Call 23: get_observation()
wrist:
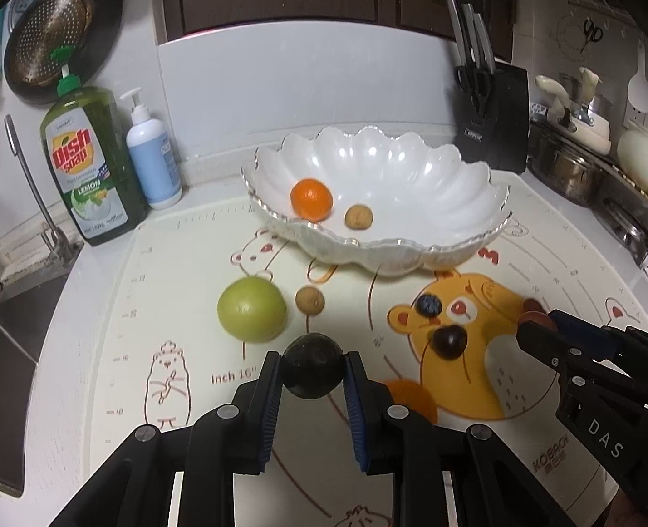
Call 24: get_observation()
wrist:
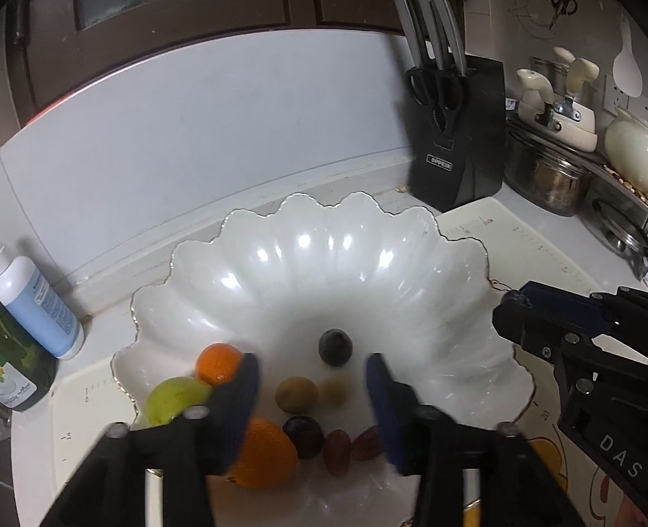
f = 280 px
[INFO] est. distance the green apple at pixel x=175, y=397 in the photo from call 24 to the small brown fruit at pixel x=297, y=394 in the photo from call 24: 78 mm
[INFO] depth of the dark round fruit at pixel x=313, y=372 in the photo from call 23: 105 mm
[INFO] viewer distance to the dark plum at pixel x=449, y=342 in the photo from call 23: 174 mm
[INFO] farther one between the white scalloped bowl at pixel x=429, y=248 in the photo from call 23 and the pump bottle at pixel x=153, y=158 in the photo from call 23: the pump bottle
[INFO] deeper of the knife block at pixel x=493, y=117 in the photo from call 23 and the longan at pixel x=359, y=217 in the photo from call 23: the knife block
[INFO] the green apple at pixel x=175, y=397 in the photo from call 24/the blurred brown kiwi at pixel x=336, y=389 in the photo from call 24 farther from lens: the blurred brown kiwi
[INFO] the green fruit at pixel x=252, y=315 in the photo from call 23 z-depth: 174 mm
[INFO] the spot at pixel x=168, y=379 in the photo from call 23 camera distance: 172 mm
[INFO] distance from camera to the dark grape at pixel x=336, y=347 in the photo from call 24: 193 mm
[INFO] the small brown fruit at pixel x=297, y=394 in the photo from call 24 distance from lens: 166 mm
